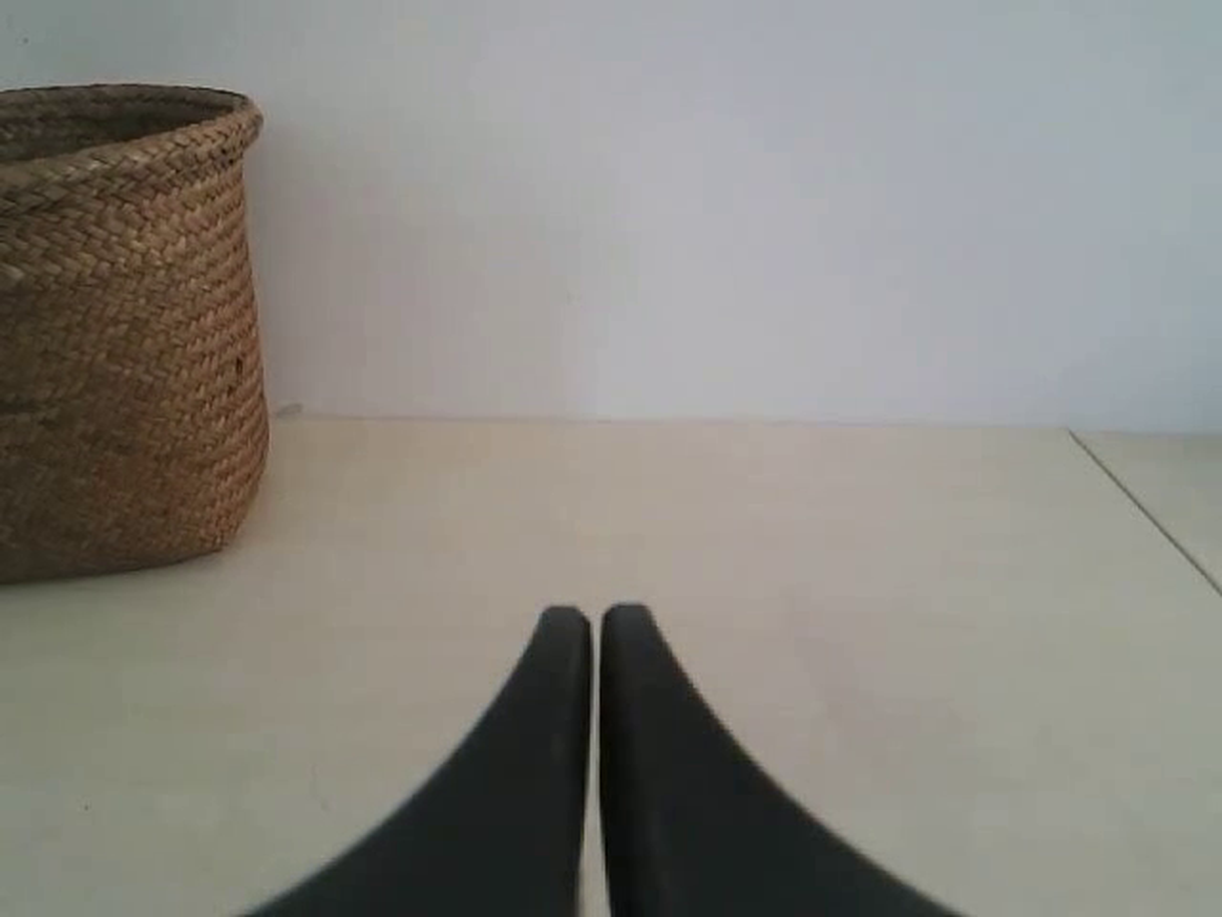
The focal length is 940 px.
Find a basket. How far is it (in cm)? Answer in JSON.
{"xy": [134, 409], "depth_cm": 48.6}
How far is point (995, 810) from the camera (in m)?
0.400
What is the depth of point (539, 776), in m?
0.077
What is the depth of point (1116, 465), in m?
0.663
